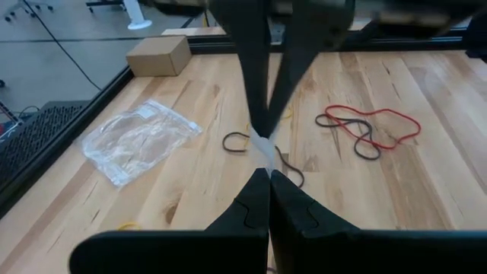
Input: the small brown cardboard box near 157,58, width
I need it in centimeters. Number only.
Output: 14
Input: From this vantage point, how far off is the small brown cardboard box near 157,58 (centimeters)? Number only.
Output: 53
